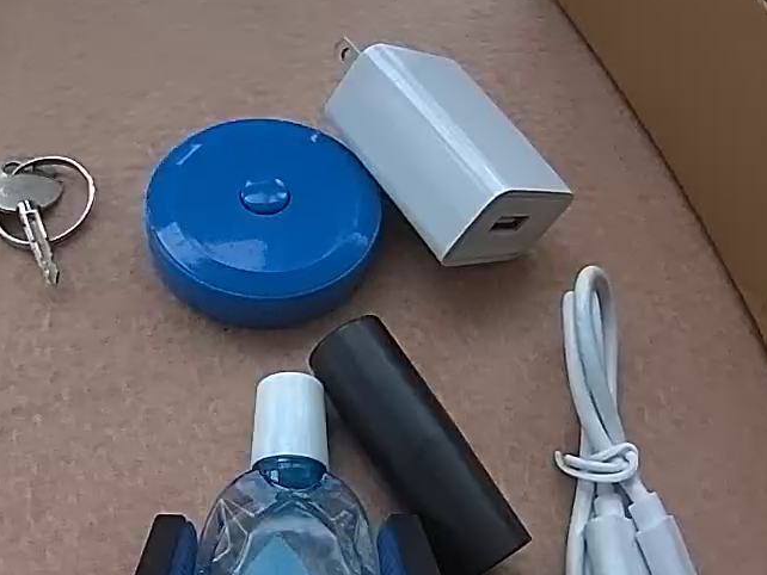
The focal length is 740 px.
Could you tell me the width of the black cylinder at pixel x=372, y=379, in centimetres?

I'd say 1.5 centimetres.

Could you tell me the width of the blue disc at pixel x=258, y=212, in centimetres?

I'd say 4.7 centimetres.

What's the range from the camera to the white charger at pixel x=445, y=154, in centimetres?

I'd estimate 13.5 centimetres.

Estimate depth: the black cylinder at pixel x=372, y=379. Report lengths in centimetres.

That's 12.9 centimetres.

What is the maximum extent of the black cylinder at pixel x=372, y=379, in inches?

2.0 inches end to end.

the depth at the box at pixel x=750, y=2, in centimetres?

Maybe 12.4 centimetres.

